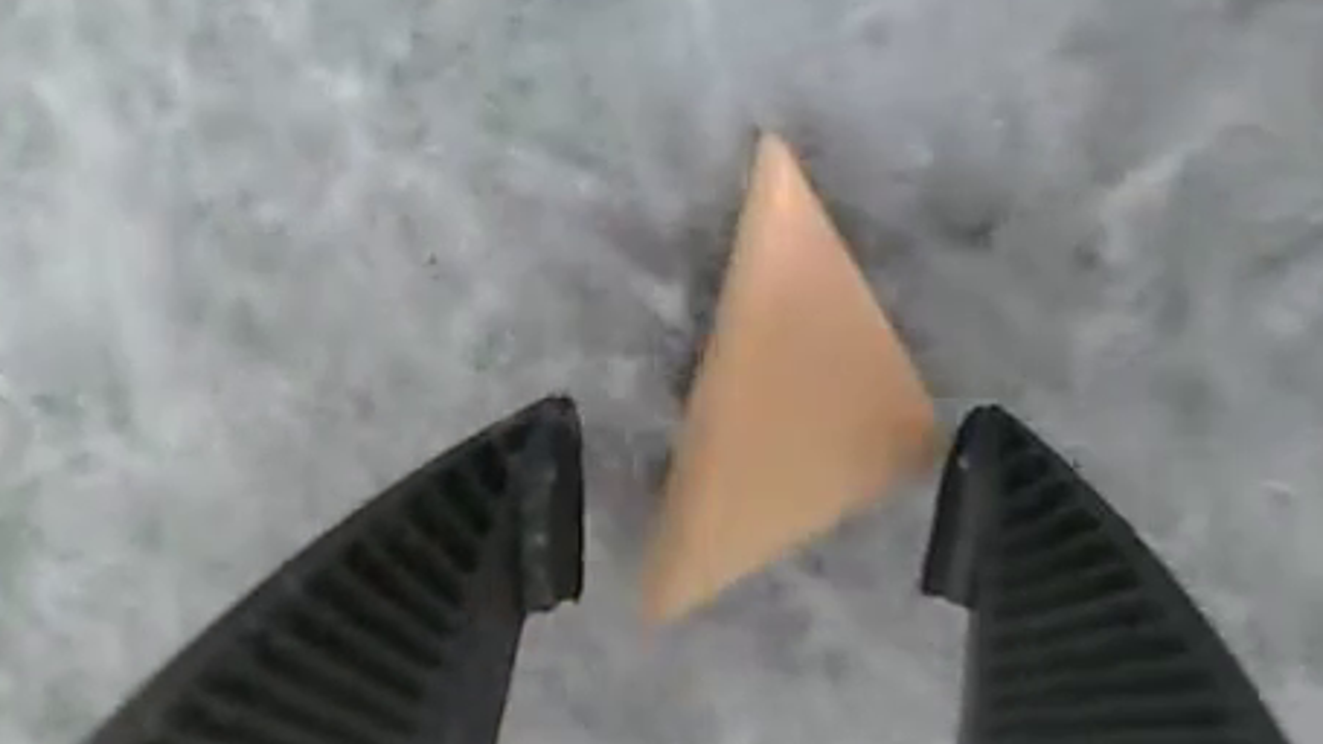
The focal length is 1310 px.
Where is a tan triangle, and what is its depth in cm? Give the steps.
Location: (812, 422)
Edge pixels: (698, 374), (931, 438)
Apparent size = sqrt((931 - 698)^2 + (438 - 374)^2) = 242 px
Actual size: about 2.4 cm
Depth = focal length * actual size / apparent size = 1310 * 2.4 / 242 = 13.0 cm
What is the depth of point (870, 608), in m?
0.139
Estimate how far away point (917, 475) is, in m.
0.131
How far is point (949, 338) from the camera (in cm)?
12.9
